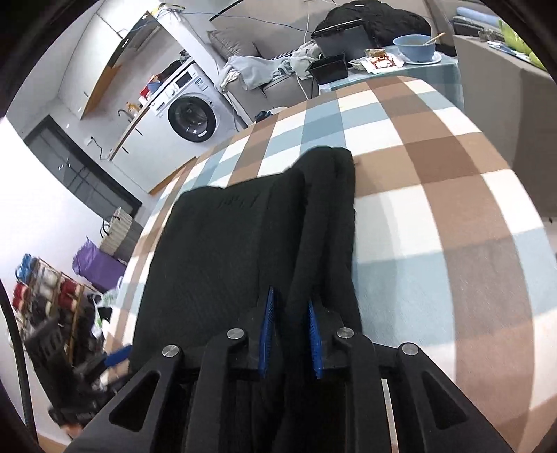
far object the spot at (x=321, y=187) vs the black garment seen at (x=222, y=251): the black garment seen at (x=222, y=251)
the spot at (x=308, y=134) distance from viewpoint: 11.4 in
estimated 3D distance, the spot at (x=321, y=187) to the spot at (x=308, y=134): 7.0 in
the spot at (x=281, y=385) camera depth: 3.9 in
